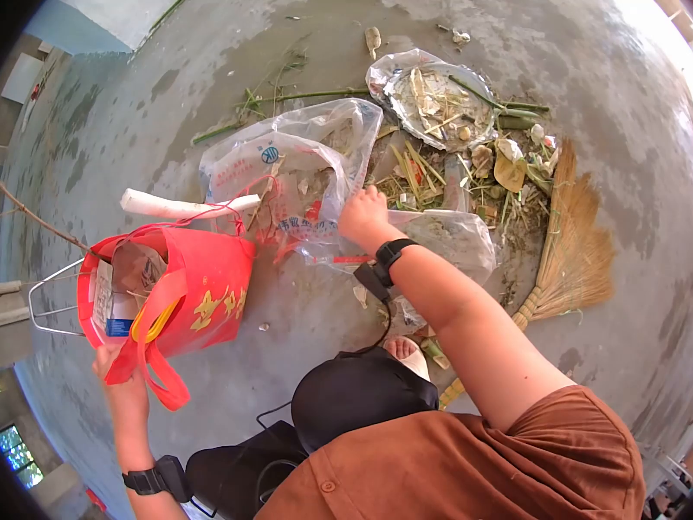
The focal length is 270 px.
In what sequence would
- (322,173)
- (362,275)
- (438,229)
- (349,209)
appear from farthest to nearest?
(322,173), (438,229), (349,209), (362,275)

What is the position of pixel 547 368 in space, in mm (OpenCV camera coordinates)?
(177, 98, 172)

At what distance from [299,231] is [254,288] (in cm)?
20.1

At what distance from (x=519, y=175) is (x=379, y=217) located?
0.415 m

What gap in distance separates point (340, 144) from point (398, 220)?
0.874 feet

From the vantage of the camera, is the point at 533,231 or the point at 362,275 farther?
the point at 533,231

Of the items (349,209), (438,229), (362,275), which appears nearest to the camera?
(362,275)

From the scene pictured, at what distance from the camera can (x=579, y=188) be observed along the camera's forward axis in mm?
534

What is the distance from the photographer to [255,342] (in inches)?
27.14

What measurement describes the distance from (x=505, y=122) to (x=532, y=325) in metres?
0.566

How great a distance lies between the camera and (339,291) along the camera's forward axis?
0.667 meters

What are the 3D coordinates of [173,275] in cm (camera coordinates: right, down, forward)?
(-19.4, 1.8, 25.3)

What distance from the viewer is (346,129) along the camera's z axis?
0.653m

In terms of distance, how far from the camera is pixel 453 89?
0.561m

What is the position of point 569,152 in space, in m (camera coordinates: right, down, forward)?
(0.622, -0.302, 0.505)

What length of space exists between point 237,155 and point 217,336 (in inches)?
17.10

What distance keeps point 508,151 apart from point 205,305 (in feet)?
2.457

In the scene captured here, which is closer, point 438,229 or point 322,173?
point 438,229

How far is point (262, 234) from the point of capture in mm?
673

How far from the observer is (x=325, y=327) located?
0.677 metres

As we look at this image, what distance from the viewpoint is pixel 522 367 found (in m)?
0.182

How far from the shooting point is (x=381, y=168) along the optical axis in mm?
611
